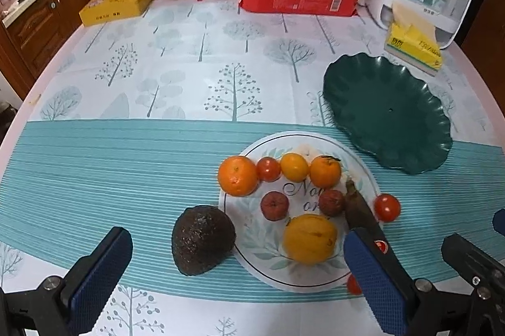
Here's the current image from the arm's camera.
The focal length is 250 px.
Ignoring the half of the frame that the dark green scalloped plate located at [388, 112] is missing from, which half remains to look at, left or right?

right

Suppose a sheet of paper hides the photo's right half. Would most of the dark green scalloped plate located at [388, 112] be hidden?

yes

